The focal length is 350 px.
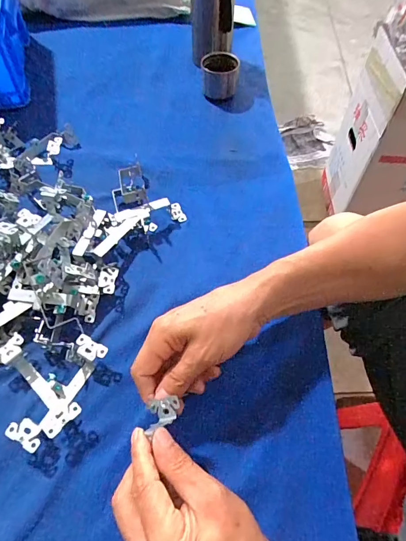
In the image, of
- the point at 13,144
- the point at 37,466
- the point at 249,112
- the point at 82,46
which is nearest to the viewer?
the point at 37,466

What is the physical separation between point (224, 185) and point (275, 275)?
8.71 inches

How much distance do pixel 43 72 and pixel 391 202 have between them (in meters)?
0.938

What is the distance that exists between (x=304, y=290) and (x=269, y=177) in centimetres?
23.3

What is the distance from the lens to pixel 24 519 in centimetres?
29.8

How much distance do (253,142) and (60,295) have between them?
36.9 cm

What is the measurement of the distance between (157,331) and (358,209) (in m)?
0.930

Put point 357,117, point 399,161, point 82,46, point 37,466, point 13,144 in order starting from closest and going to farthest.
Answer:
1. point 37,466
2. point 13,144
3. point 82,46
4. point 399,161
5. point 357,117

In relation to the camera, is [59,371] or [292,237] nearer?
[59,371]

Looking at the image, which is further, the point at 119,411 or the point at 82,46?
the point at 82,46

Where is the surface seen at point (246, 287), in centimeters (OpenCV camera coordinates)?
(3.9, 1.6, 31.9)

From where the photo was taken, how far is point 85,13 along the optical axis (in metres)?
0.706

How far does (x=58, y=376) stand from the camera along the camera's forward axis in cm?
35.9

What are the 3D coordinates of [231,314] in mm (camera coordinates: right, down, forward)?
(24, 38, 298)

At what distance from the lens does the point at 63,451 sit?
32.5 cm

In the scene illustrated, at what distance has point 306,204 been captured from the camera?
4.226 feet

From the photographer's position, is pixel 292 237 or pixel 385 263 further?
pixel 292 237

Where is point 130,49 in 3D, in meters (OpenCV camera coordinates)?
(-0.134, -0.409, 0.653)

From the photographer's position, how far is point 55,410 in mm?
342

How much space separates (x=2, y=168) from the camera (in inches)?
18.33

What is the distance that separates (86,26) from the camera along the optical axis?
70.5cm

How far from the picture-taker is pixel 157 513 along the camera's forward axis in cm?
23.3

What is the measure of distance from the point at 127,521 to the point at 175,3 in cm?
84.0
